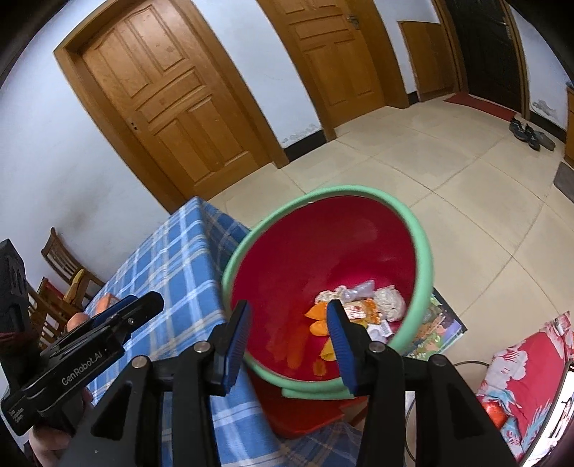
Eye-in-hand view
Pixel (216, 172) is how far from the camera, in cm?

164.9 centimetres

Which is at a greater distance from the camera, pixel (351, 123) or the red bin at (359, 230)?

pixel (351, 123)

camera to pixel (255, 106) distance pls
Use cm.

123.3 centimetres

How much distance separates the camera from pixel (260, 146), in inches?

64.6 inches

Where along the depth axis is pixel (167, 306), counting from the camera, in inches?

10.1 inches

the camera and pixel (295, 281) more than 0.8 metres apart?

no

